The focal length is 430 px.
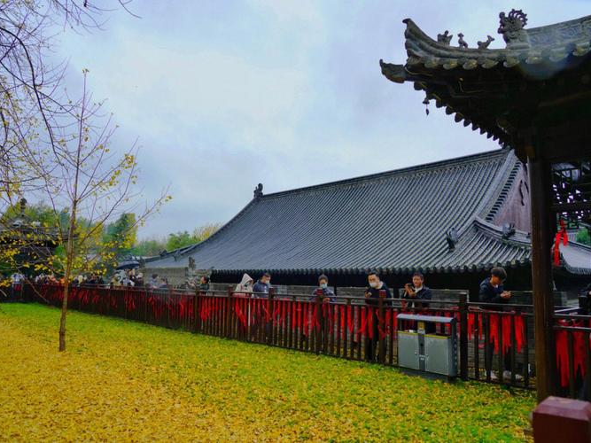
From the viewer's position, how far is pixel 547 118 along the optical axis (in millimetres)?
4523

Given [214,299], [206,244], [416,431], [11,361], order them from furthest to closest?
[206,244] → [214,299] → [11,361] → [416,431]

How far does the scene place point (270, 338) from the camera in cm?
988

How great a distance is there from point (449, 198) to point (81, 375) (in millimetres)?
12991

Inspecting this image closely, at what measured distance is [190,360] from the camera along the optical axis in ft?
26.8

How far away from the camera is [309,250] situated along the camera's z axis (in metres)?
17.1

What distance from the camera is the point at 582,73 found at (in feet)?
12.9

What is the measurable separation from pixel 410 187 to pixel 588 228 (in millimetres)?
9849

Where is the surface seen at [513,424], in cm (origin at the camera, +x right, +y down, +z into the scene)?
(240, 224, 476)

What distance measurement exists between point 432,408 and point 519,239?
7582mm

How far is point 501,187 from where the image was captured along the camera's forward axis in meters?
14.6

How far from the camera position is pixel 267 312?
10.0 m

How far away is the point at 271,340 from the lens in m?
9.85

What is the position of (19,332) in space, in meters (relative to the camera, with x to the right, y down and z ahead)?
(-7.41, 2.98, 11.72)

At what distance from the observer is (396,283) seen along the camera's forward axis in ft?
42.7

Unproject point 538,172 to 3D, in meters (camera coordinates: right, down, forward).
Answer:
(2.57, -0.52, 4.57)

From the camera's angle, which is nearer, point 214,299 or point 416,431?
point 416,431

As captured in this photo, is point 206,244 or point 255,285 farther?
point 206,244

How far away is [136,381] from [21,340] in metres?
5.60

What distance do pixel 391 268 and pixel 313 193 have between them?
1034 centimetres

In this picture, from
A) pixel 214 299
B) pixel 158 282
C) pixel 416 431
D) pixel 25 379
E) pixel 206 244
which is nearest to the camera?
pixel 416 431

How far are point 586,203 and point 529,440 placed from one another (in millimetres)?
2412

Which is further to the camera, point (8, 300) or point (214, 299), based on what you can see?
point (8, 300)
